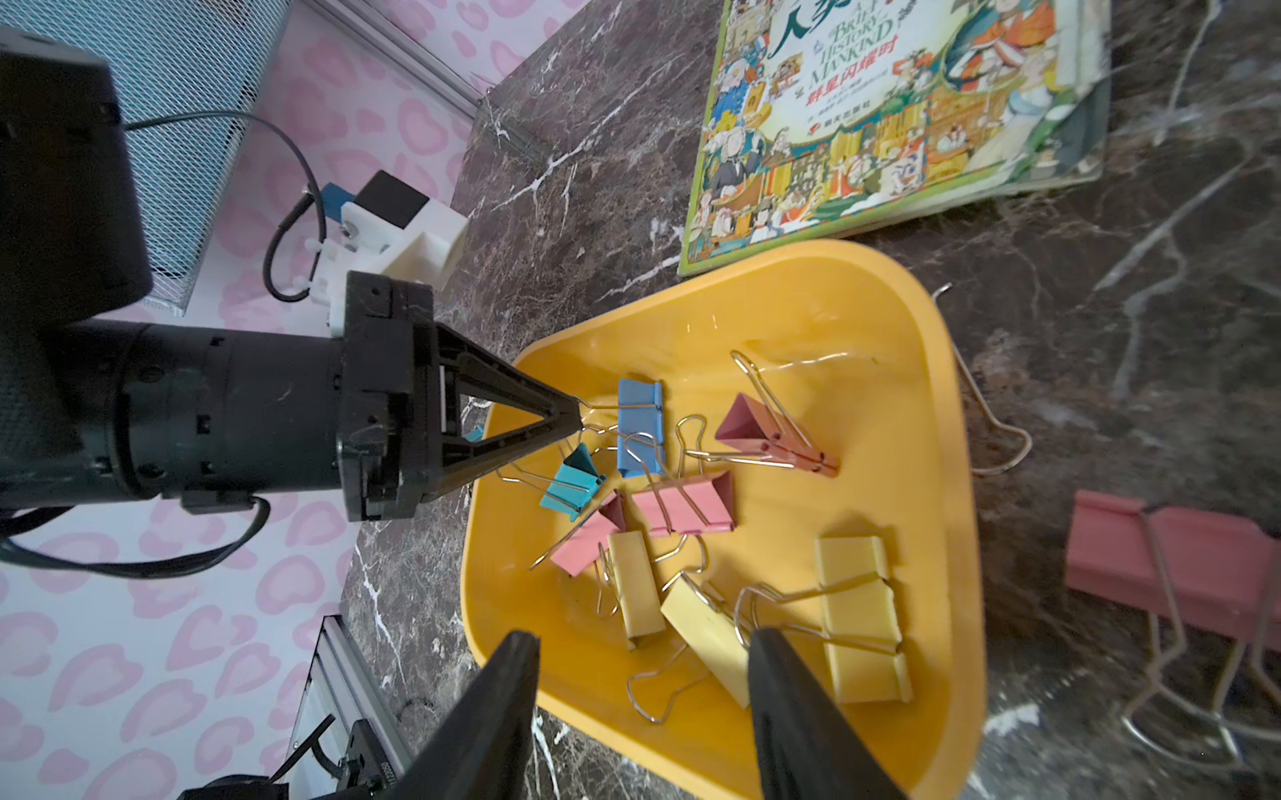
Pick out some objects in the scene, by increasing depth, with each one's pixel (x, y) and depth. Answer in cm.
1. yellow plastic tray: [852, 345]; 19.1 cm
2. pink binder clip: [700, 505]; 21.7 cm
3. blue binder clip: [640, 403]; 25.7 cm
4. pink binder clip: [584, 545]; 26.0 cm
5. blue binder clip: [576, 481]; 27.8 cm
6. teal binder clip: [569, 493]; 28.1 cm

